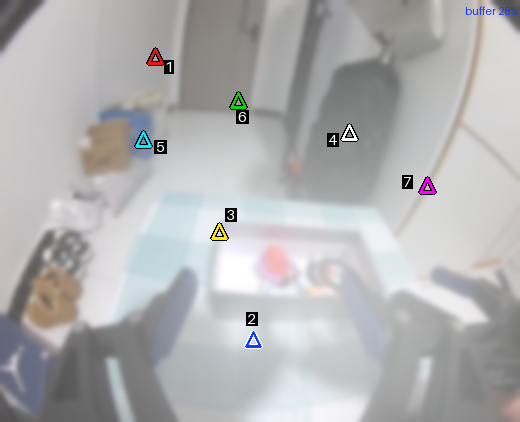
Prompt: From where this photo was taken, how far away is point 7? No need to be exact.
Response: 38 cm

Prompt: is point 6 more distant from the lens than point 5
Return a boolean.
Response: true

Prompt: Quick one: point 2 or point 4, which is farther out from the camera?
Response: point 4

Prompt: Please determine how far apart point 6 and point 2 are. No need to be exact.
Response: 248 cm

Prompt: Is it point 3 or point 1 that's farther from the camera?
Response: point 1

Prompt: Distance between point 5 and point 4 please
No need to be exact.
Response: 116 cm

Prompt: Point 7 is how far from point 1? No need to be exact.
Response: 213 cm

